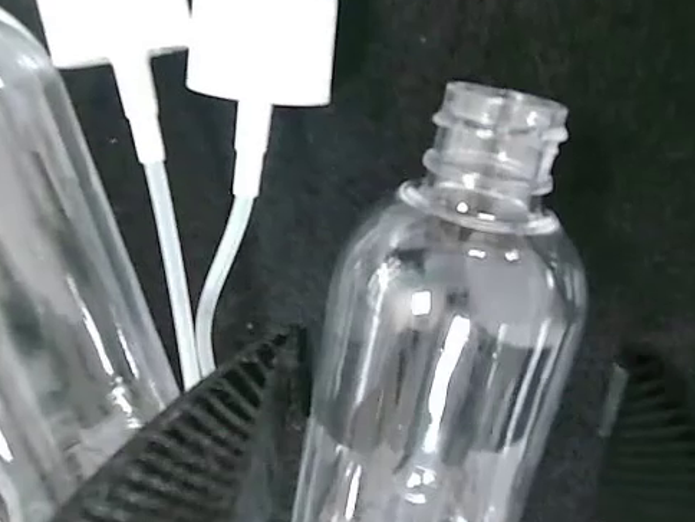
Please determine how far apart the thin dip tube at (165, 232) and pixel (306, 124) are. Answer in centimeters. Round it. 4 cm
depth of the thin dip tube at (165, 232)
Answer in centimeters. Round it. 13 cm
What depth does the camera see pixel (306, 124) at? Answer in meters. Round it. 0.12 m
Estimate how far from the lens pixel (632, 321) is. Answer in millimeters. 129 mm
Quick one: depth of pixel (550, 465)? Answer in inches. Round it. 6 in
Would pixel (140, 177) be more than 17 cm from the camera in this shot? No
